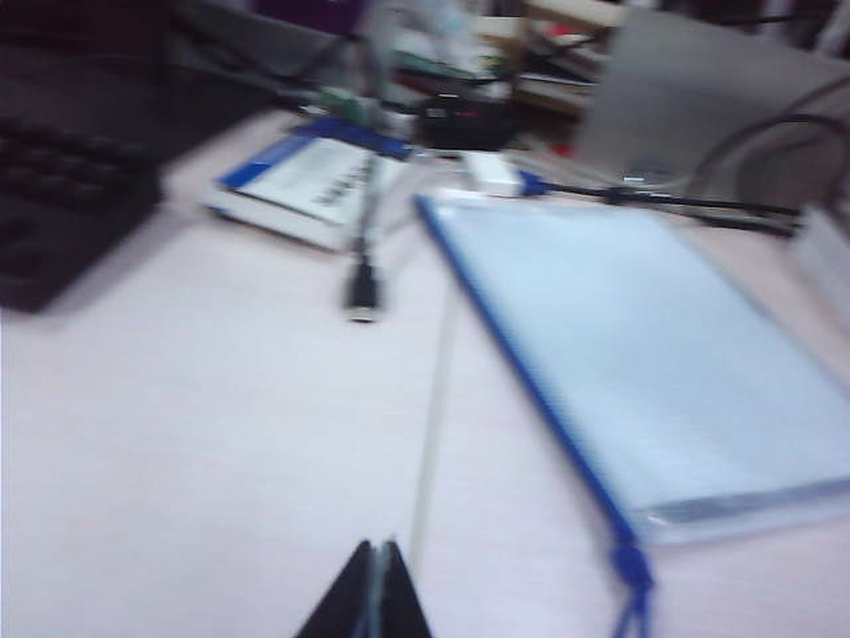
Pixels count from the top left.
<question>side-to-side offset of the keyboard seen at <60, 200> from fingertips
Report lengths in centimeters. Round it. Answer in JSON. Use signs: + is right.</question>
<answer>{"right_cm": -20}</answer>
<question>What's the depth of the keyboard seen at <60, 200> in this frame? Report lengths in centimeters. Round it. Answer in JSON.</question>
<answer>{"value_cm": 33}</answer>
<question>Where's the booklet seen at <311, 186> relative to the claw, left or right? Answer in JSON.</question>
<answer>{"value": "left"}</answer>
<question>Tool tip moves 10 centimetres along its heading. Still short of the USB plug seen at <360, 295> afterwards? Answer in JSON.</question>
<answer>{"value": true}</answer>
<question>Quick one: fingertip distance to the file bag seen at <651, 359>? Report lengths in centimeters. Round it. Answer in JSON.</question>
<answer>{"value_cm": 33}</answer>
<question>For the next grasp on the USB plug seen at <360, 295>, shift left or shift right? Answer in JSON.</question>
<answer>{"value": "left"}</answer>
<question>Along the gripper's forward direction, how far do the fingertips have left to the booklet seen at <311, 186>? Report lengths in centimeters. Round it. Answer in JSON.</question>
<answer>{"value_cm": 36}</answer>
